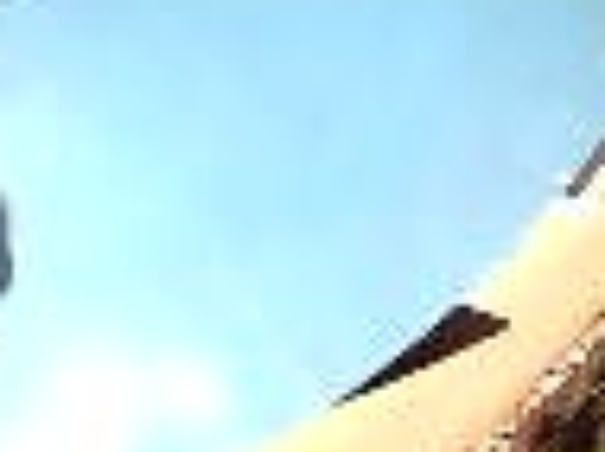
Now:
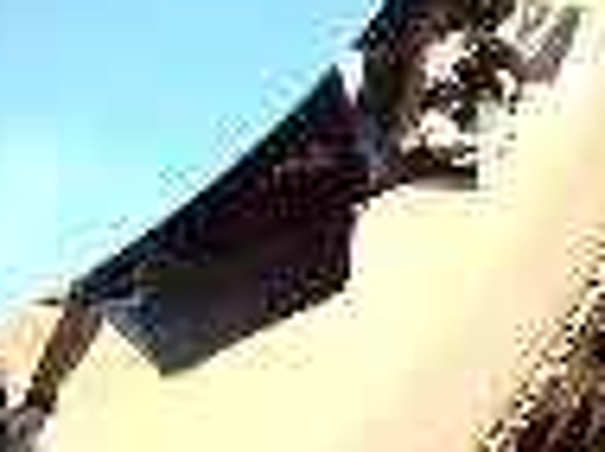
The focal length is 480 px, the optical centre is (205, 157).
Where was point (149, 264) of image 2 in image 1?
hidden
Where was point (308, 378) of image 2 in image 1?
hidden
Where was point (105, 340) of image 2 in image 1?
hidden
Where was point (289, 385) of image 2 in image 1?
hidden
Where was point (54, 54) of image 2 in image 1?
[53, 393]
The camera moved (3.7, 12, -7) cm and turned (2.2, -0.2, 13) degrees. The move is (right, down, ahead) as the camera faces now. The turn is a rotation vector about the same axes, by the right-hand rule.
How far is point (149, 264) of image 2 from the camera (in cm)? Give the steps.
In image 1: hidden, so can't triangulate
Depth ≈ 57.3 cm
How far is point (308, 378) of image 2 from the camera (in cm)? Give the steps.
In image 1: hidden, so can't triangulate
Depth ≈ 171.6 cm
